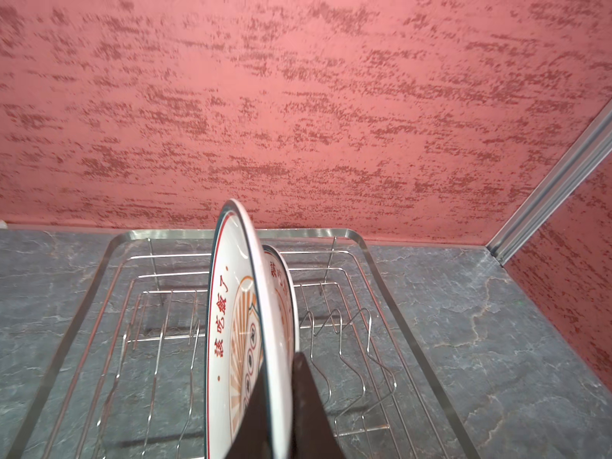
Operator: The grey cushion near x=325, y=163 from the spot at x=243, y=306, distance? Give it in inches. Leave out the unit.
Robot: can't see any grey cushion
Operator: Point to a white sunburst plate.
Robot: x=231, y=318
